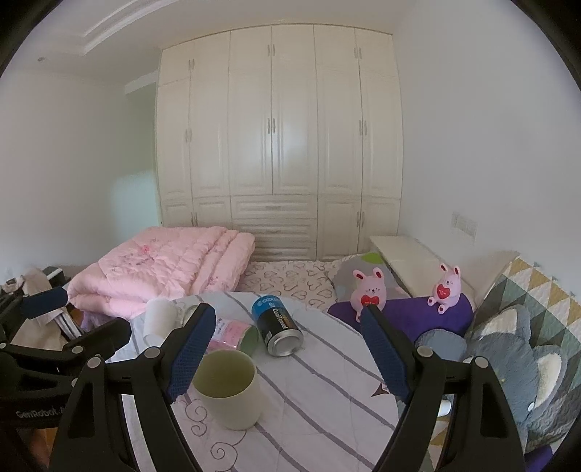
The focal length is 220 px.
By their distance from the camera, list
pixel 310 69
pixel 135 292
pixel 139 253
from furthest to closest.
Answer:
1. pixel 310 69
2. pixel 139 253
3. pixel 135 292

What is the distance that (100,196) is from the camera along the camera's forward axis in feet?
6.799

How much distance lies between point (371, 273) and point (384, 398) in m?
0.948

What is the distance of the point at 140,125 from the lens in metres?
2.443

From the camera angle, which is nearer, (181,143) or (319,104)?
(319,104)

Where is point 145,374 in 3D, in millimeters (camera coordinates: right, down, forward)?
(-48, 43, 57)

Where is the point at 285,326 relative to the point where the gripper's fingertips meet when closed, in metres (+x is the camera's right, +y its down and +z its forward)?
(-0.002, 0.088, 0.216)

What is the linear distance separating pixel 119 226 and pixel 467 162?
364.8 centimetres

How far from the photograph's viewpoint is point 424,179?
4.569 feet

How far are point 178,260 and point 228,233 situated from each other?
55.0 centimetres

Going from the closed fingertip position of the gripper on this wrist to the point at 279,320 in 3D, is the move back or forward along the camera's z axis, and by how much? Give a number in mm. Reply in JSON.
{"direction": "forward", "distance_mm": 230}

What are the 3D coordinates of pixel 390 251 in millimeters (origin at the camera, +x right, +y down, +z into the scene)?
(691, 20, 1373)

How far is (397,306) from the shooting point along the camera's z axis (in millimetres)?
665

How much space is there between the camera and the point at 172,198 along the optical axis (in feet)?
6.509

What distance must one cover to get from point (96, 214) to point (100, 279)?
2.006 meters

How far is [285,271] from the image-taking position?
1529mm

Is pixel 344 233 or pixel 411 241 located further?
pixel 344 233

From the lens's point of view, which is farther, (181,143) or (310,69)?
(181,143)

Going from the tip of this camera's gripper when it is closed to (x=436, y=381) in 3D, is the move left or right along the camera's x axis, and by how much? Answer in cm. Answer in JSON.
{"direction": "right", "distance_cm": 5.0}

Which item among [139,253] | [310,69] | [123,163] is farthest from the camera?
[123,163]

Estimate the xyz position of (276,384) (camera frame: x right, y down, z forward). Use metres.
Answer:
(-0.015, 0.207, 0.298)

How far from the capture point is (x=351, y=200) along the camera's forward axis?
74.84 inches

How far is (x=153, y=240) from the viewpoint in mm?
1370

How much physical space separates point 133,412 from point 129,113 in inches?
140.64

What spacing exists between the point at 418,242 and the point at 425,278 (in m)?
0.606

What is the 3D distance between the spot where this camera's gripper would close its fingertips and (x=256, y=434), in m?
0.224

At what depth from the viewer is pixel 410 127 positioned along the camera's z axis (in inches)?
58.15
